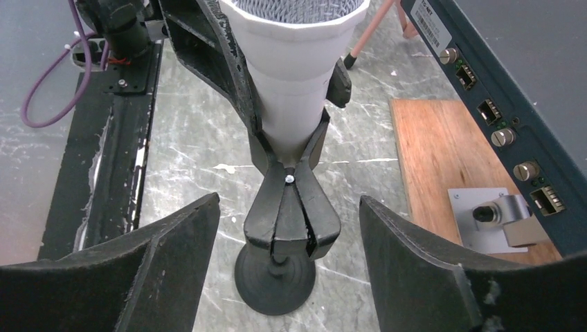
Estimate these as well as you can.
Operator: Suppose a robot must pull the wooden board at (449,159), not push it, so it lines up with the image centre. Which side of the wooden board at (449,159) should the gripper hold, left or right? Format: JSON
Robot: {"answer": "left"}
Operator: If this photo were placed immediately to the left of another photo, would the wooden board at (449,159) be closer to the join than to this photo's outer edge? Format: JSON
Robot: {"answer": "yes"}
